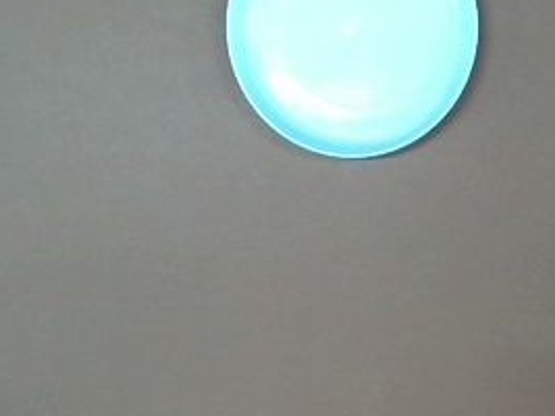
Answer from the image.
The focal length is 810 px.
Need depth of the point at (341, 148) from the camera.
Relative to the camera, the point at (341, 148) sits at a depth of 0.619 m.
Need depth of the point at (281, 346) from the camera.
Relative to the camera, the point at (281, 346) sits at a depth of 0.653 m.
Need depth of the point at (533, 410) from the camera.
Relative to the camera, the point at (533, 410) sits at a depth of 0.609 m.
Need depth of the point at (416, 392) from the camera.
Relative to the camera, the point at (416, 392) sits at a depth of 0.630 m.
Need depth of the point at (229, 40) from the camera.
Relative to the camera, the point at (229, 40) sits at a depth of 0.628 m.
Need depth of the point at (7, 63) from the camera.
Relative to the camera, the point at (7, 63) sits at a depth of 0.688 m.
